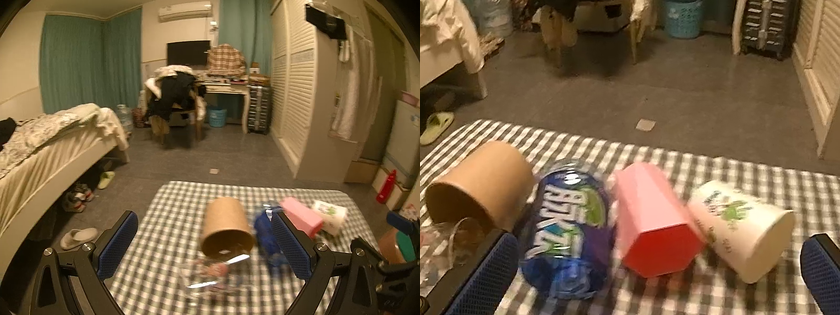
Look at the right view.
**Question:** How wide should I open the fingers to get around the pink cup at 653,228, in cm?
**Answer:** around 6.0 cm

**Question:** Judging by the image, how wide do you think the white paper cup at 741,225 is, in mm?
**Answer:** around 55 mm

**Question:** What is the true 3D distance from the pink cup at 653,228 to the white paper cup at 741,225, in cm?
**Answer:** around 6.8 cm

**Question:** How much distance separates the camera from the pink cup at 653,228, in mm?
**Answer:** around 242 mm

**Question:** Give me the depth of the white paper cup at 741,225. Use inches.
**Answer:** around 9.8 in

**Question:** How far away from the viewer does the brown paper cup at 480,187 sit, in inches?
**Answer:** around 9.6 in

